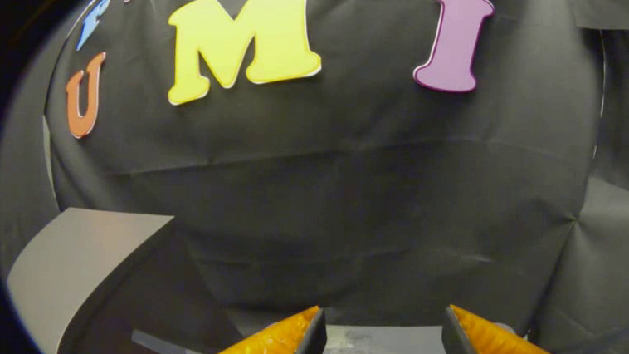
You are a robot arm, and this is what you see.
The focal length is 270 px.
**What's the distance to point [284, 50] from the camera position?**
Around 46.7 centimetres

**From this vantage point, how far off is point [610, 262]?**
Around 25.1 centimetres

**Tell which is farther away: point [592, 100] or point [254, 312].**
Point [254, 312]

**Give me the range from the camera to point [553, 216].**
Around 40.9 centimetres

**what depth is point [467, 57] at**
Around 44.1 centimetres

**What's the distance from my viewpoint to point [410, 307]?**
Around 71.9 centimetres

